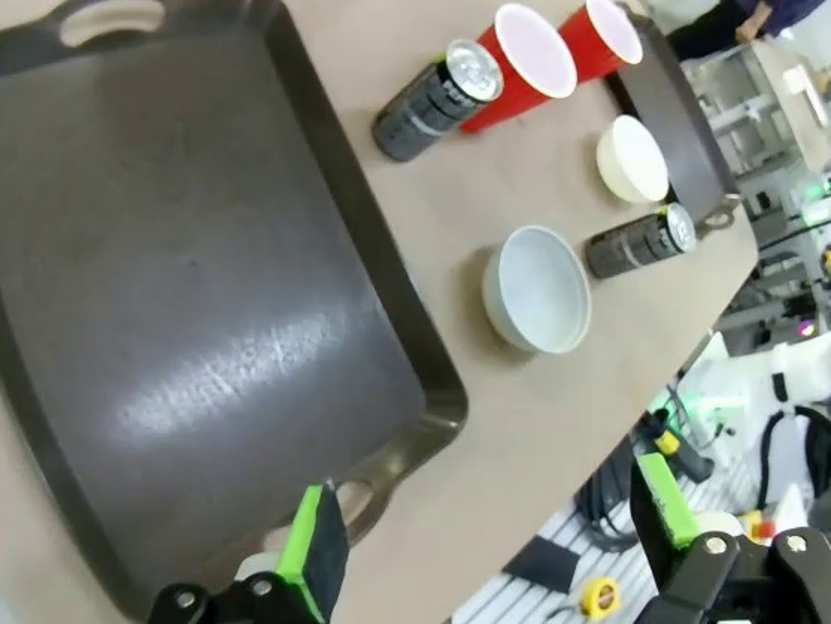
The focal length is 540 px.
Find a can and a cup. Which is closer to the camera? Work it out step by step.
Can: at (463, 82), depth ≈ 36.2 cm
Cup: at (531, 55), depth ≈ 44.2 cm
Compare the depths: 36.2 < 44.2
Closer to the camera: can
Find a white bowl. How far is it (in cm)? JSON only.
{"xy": [536, 288], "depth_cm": 50.7}
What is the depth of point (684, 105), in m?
0.921
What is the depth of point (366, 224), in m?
0.395
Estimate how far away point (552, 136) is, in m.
0.613
